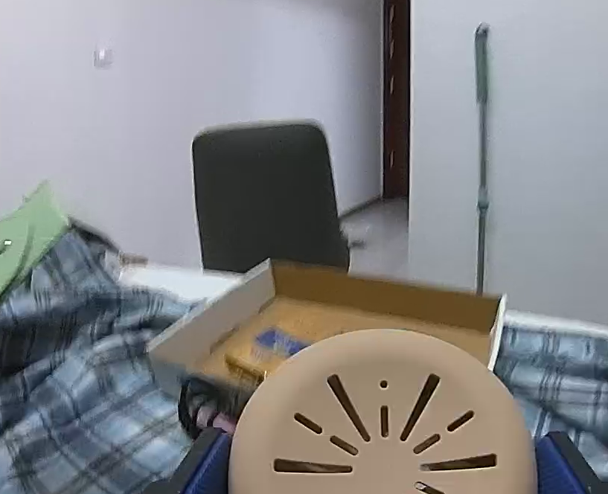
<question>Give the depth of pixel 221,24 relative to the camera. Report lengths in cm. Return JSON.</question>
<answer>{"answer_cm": 233.9}</answer>
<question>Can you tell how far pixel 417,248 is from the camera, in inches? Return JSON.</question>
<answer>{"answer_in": 58.8}</answer>
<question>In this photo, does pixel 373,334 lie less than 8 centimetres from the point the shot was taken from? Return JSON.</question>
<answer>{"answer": false}</answer>
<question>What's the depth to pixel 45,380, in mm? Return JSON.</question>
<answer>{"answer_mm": 341}</answer>
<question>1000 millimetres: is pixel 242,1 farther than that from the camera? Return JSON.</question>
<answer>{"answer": true}</answer>
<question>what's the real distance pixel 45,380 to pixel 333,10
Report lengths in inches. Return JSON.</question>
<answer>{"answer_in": 140.2}</answer>
